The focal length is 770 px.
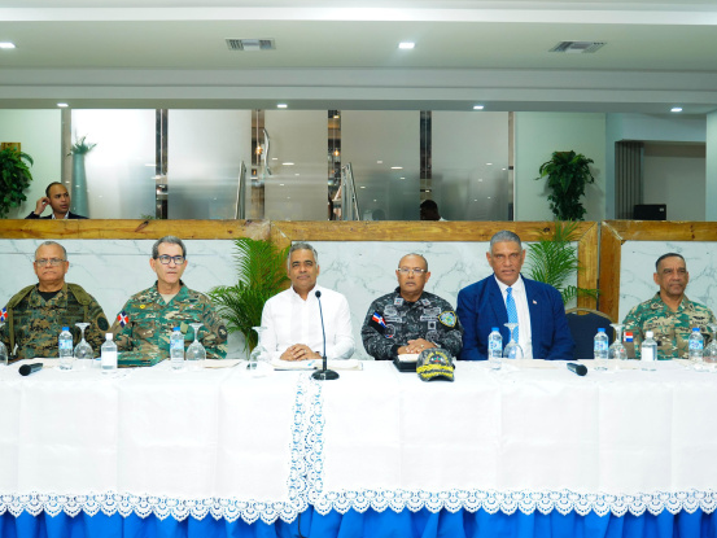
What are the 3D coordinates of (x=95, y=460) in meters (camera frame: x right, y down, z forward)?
(-0.93, 0.68, 2.66)

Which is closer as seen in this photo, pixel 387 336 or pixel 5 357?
pixel 5 357

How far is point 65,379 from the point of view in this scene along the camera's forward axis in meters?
2.77

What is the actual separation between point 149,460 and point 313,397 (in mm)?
614

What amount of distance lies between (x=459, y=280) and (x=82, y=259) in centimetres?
284

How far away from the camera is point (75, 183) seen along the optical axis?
10283 mm

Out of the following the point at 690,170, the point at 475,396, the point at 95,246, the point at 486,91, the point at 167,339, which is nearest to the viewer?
the point at 475,396

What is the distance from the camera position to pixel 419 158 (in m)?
10.6

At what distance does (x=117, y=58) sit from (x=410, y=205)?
17.0 feet

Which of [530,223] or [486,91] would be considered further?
[486,91]

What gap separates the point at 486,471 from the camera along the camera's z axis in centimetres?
272

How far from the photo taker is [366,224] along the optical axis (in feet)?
18.7

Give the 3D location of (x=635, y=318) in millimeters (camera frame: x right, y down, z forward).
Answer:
(1467, 261, 4135)

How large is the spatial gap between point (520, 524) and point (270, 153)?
8310 mm

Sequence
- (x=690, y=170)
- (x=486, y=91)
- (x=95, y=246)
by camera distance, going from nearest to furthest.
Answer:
(x=95, y=246) < (x=486, y=91) < (x=690, y=170)

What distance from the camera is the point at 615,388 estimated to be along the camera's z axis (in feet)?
9.16

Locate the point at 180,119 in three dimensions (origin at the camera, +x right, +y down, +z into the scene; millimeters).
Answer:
(-2420, -2032, 10327)

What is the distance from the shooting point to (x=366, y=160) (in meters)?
10.5

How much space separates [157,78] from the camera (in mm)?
6726

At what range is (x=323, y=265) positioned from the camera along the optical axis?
5709 millimetres

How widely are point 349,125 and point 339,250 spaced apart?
513 cm

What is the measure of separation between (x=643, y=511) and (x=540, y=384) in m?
0.56

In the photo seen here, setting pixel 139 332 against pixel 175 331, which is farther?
pixel 139 332
